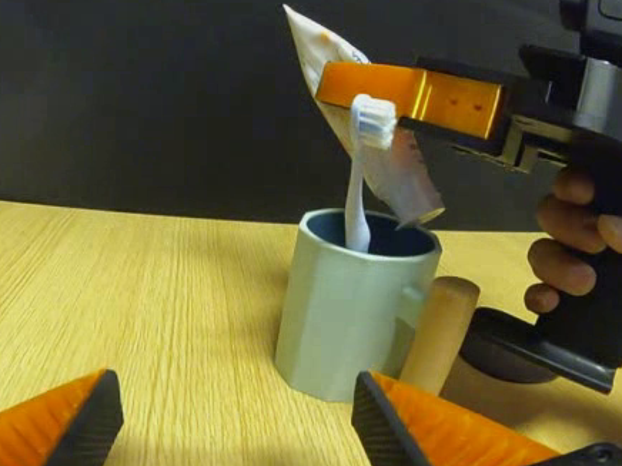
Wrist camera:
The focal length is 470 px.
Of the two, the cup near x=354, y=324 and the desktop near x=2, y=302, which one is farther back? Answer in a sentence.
The desktop is more distant.
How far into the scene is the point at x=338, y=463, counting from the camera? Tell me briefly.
Close to 20.6 cm.
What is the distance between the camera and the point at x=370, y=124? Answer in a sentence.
It's roughly 17.3 cm from the lens.
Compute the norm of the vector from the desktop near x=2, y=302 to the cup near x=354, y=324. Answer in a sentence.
The distance is about 24.3 cm.
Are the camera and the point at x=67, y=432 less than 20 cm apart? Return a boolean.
true
